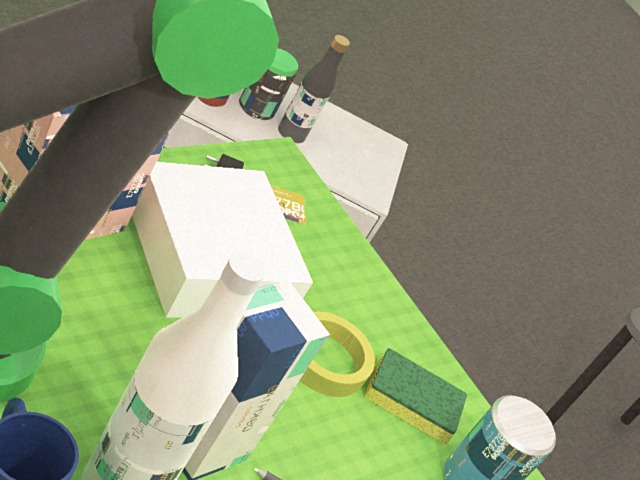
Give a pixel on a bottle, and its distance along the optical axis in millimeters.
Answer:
(178, 384), 935 millimeters

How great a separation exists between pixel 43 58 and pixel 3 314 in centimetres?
26.1

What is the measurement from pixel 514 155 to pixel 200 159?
7.366ft

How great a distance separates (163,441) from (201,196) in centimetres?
40.0

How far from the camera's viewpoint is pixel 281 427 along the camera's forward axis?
1213 mm

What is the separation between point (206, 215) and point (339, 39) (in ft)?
3.188

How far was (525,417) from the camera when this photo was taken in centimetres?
121.2

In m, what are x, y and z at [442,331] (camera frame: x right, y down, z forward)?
(0.292, 0.218, 2.850)

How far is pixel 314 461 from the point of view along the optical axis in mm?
1200

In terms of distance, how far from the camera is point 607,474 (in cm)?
274.2

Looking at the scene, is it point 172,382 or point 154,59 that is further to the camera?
point 172,382

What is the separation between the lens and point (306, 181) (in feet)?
5.011

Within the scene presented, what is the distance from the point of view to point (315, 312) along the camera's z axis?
1321 mm

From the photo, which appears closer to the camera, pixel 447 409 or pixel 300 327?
pixel 300 327

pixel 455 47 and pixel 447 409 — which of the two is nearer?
pixel 447 409

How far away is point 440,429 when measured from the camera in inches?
50.61

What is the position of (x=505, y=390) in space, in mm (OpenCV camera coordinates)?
(434, 352, 2796)

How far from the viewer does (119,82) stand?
0.872 meters
